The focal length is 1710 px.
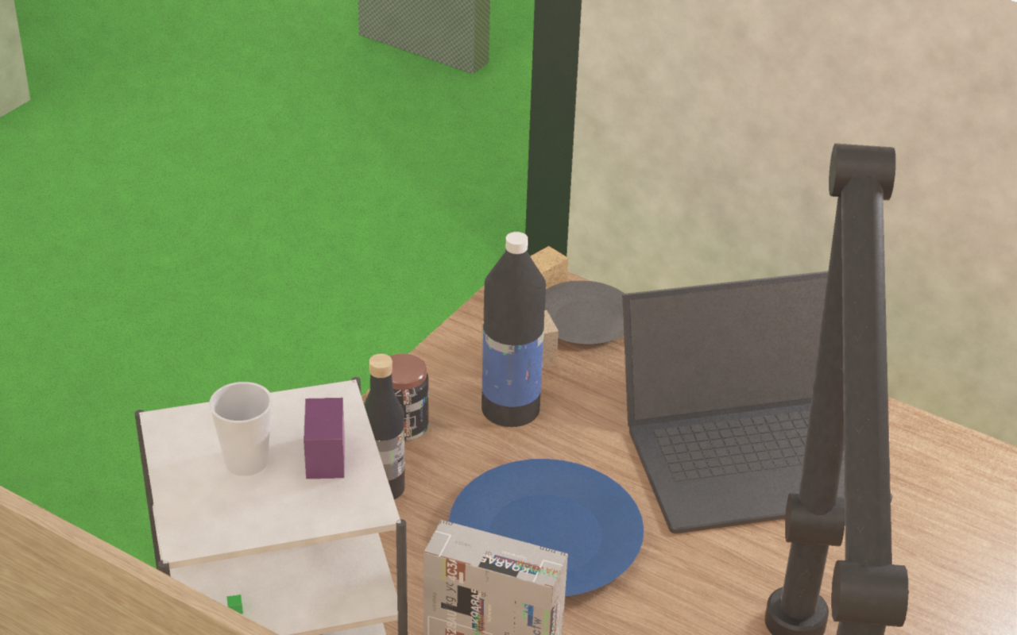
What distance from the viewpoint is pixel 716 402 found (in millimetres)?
2543

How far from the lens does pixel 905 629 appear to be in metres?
2.238

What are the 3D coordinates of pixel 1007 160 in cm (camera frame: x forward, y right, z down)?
(250.6, 73.0, -23.0)

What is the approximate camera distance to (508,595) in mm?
2015

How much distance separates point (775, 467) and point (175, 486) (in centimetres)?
91.1

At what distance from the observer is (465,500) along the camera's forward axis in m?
2.383

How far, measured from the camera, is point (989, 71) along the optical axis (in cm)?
244.8

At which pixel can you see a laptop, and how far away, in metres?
(723, 395), 2.543 metres

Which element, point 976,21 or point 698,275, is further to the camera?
point 698,275

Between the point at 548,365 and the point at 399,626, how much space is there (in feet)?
2.317

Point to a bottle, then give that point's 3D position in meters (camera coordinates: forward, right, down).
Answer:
[513,336], at (2.429, 0.007, 0.028)

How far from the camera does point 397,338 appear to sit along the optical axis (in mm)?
4056

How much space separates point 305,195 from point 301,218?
0.107 m

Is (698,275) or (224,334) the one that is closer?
(698,275)

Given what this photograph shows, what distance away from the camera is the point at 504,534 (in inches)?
92.57

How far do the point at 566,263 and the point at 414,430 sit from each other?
454 millimetres

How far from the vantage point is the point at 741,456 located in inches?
97.51

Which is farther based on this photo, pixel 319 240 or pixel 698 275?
pixel 319 240

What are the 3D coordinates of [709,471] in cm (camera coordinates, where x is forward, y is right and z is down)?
(245.2, 28.8, 22.0)
